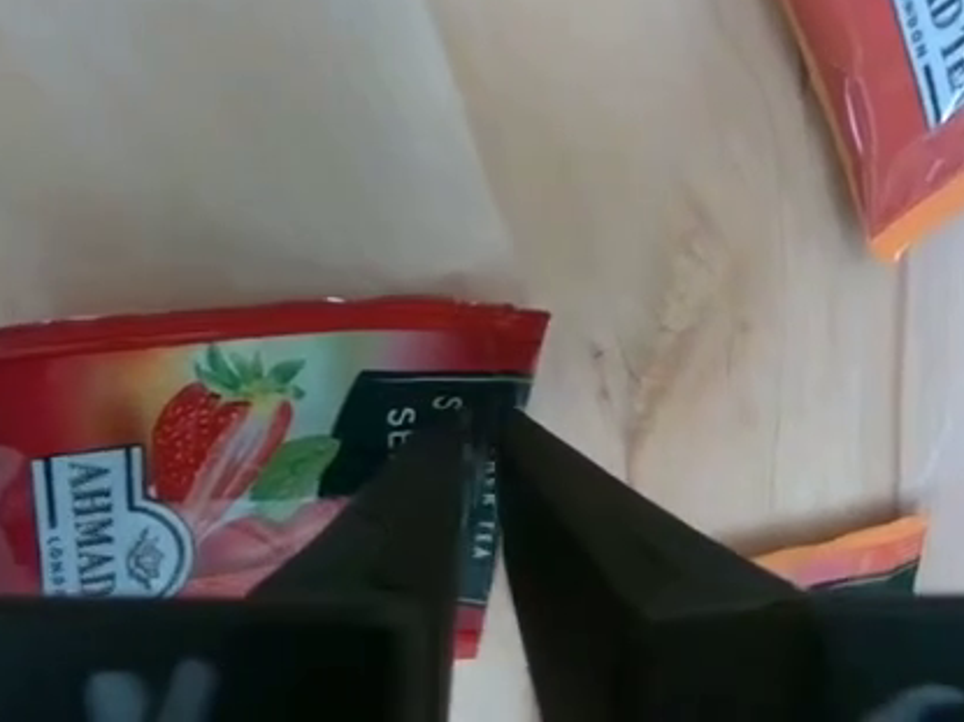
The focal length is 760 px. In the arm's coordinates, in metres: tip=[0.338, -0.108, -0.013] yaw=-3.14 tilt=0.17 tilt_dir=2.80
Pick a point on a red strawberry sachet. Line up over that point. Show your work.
Red strawberry sachet: at (205, 477)
Going straight down, the gripper lands at: (483, 439)
Offset right in the image ≈ -0.037 m
Offset up in the image ≈ 0.006 m, after correcting for the viewing angle (in raw pixels, the point is below the landing spot)
Image right, in the arm's axes = (cos(yaw), sin(yaw)) = (cos(-3.14), sin(-3.14)) = (-1.000, -0.002)
Image up, in the arm's axes = (-sin(yaw), cos(yaw)) = (0.002, -1.000)
Move = offset right × image right + offset up × image up = -0.037 × (-1.000, -0.002) + 0.006 × (0.002, -1.000) = (0.037, -0.006) m
Target = tip + move = (0.338, -0.108) + (0.037, -0.006) = (0.375, -0.114) m
Distance to move = √(0.037² + (-0.006)²) = 0.037 m
Lined up before the move (within 0.02 m)? 0.037 ≥ 0.02, so no
